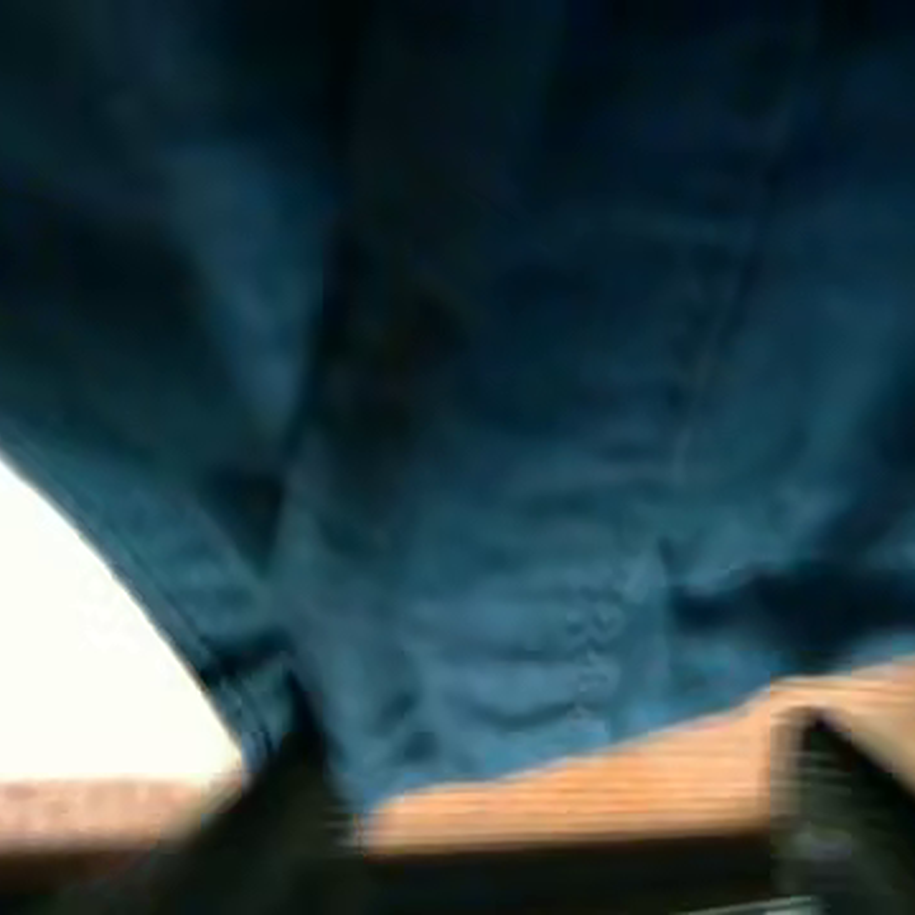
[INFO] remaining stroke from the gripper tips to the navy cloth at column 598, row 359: 0.010 m
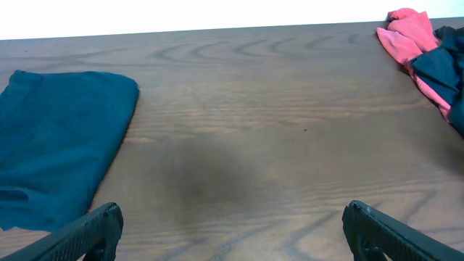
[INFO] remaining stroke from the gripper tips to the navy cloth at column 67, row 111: 0.319 m
